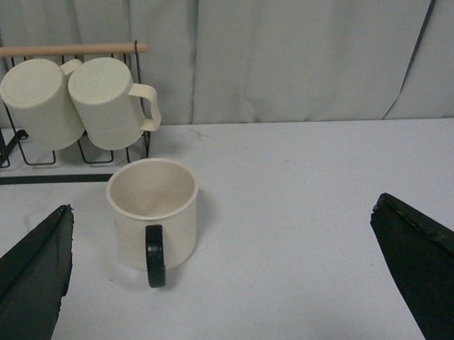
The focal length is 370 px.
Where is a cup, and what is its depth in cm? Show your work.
Position in the image: (152, 193)
Opposite edges: (145, 159), (170, 267)
Apparent span = sqrt((170 - 145)^2 + (267 - 159)^2) = 111 px
Real span: about 11.9 cm
Depth = focal length * real span / apparent span = 370 * 11.9 / 111 = 39.7 cm
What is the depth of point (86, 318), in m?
0.34
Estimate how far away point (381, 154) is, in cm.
55.7
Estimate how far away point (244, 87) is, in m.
0.59
